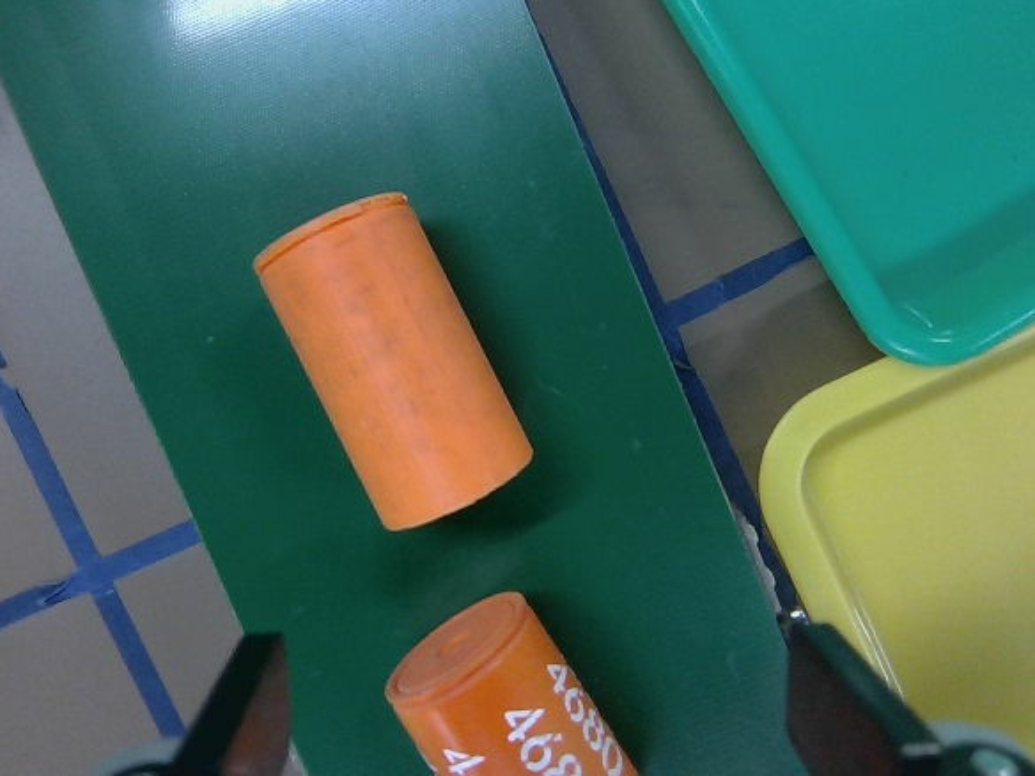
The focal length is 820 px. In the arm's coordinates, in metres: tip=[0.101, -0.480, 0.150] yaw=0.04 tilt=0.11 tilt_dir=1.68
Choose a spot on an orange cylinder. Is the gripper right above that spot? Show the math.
Orange cylinder: pixel (364, 298)
Where the gripper would land: (515, 546)
Error right in the picture ≈ -0.038 m
Error up in the picture ≈ 0.072 m
Picture right, in the arm's axes = (cos(yaw), sin(yaw)) = (cos(0.04), sin(0.04)) = (0.999, 0.040)
Picture up, in the arm's axes = (-sin(yaw), cos(yaw)) = (-0.040, 0.999)
Move = error right * picture right + error up * picture up = -0.038 * (0.999, 0.040) + 0.072 * (-0.040, 0.999) = (-0.041, 0.070) m
Target = tip + move = (0.101, -0.480) + (-0.041, 0.070) = (0.060, -0.410) m
Distance to move = sqrt((-0.041)^2 + 0.070^2) = 0.081 m
Lined up (within 0.02 m)? 0.081 >= 0.02, so no
